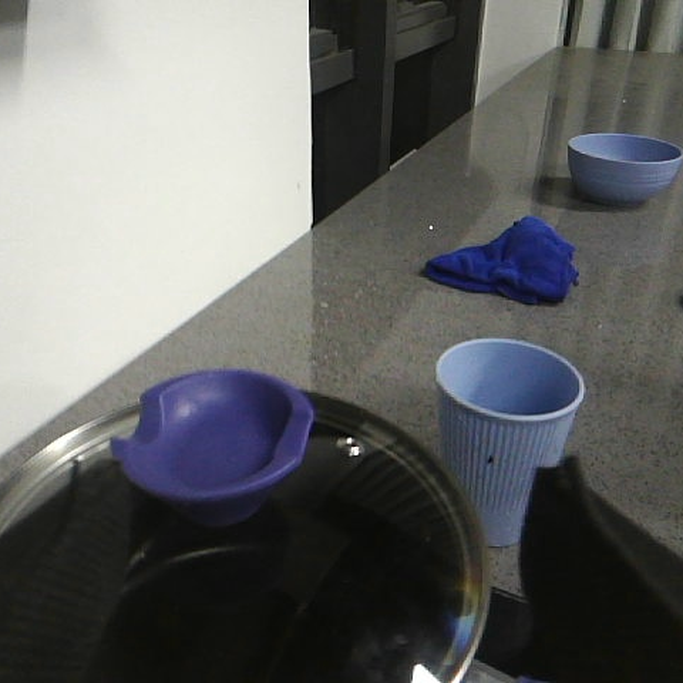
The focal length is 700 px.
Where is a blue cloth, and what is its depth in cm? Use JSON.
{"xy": [525, 263], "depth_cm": 73.2}
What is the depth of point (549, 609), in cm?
10.4
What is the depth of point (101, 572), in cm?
10.1
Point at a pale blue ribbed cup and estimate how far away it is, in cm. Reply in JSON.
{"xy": [510, 394], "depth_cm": 43.8}
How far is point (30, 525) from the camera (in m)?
0.087
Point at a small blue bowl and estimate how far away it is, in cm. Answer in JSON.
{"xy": [618, 170], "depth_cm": 90.5}
